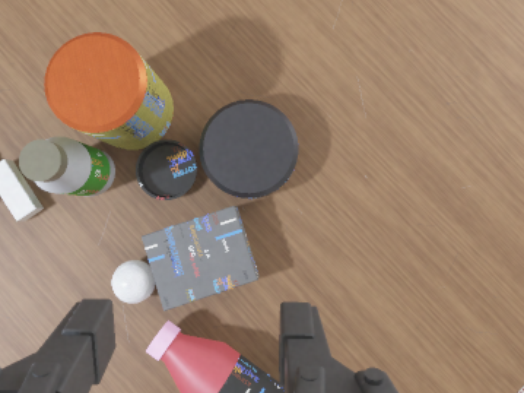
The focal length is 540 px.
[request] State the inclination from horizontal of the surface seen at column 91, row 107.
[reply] 0 degrees
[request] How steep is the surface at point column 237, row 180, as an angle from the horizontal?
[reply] 0 degrees
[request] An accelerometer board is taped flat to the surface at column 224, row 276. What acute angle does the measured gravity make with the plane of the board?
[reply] 90 degrees
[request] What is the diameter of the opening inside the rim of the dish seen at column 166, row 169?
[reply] 5.0 centimetres
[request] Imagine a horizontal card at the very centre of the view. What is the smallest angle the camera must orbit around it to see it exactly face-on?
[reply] 2 degrees
